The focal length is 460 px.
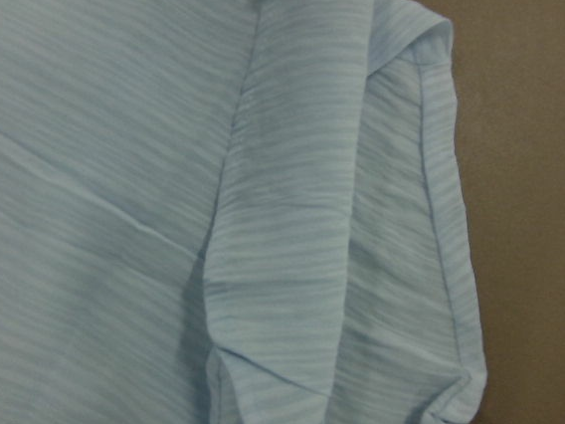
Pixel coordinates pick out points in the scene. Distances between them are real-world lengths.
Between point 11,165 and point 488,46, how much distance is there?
0.219 m

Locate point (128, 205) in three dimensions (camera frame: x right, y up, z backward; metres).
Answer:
(-0.063, 0.003, -0.188)

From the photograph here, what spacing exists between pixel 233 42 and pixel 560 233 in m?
0.168

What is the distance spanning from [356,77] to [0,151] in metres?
0.149

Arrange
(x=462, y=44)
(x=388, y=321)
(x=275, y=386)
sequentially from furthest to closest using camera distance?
(x=462, y=44) → (x=388, y=321) → (x=275, y=386)

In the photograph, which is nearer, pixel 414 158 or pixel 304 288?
pixel 304 288

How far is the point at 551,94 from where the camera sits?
215 millimetres

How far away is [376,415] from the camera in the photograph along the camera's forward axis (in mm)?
184

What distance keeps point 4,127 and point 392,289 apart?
0.175m

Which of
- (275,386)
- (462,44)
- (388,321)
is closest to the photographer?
(275,386)

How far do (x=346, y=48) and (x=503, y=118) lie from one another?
8.2 centimetres

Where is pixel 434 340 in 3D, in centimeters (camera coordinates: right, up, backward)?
(6.2, -5.3, -19.2)

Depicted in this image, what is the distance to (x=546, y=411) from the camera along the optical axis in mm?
191

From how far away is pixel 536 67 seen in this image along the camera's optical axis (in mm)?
217

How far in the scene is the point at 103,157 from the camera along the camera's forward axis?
19.0 cm

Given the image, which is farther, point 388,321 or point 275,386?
point 388,321

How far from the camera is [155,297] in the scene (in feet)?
0.600

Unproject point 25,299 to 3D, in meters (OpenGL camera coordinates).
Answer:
(-0.100, -0.034, -0.177)

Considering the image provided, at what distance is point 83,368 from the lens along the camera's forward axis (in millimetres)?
175

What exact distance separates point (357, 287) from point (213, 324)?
2.40 inches

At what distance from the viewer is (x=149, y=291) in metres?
0.183

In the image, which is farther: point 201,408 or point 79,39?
point 79,39

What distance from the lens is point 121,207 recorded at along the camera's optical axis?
18.8cm
